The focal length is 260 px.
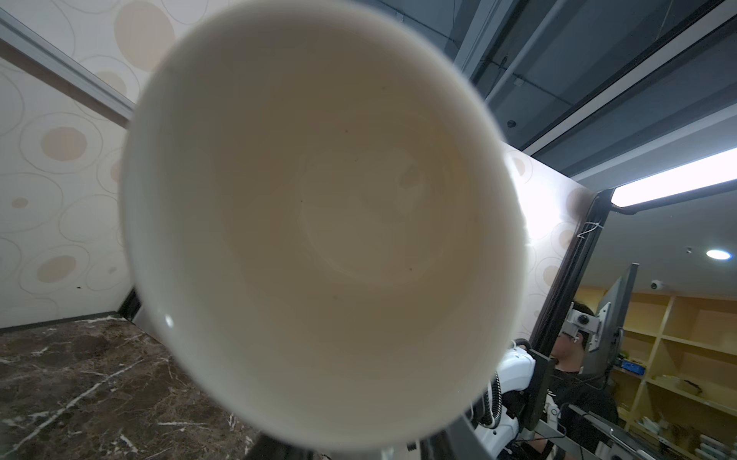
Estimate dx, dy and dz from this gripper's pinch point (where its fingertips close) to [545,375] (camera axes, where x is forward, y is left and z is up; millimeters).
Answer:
(314, -287, -166)

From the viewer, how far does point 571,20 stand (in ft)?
6.810

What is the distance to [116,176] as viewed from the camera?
0.531m

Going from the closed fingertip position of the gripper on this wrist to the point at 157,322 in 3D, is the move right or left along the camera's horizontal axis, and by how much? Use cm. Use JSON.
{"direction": "left", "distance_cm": 5.1}

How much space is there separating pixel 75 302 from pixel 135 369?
8.77 inches

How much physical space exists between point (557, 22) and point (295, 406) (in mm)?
3092

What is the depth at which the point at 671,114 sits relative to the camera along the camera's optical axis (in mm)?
2167

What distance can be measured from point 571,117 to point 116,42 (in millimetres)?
2437

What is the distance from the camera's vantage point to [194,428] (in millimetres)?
478

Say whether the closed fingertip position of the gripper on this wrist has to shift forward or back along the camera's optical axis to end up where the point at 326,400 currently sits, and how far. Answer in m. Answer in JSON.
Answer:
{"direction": "back", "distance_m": 0.025}

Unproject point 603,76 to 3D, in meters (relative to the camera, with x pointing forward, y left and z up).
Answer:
(2.265, -2.105, 1.265)

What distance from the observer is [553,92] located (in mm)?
2597

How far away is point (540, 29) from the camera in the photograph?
180.8 cm

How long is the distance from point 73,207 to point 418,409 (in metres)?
0.716

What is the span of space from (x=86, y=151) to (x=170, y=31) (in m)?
0.258

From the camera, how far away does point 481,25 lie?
84.66 inches

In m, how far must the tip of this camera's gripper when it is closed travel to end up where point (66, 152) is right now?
0.641

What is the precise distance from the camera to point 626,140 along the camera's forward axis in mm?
2462

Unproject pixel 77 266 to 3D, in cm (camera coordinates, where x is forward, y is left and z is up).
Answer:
(54.8, 61.4, -7.3)

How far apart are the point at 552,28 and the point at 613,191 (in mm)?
2290

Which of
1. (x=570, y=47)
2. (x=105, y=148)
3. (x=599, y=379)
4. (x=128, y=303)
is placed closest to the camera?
(x=105, y=148)

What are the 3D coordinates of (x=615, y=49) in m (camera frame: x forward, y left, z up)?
(2.081, -2.025, 1.366)

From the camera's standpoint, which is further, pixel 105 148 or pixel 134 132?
pixel 105 148

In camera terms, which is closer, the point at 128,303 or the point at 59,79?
the point at 59,79

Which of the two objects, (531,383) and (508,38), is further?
(508,38)

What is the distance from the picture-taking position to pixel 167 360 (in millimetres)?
599

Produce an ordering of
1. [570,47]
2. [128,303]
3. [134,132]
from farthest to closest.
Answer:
1. [570,47]
2. [128,303]
3. [134,132]
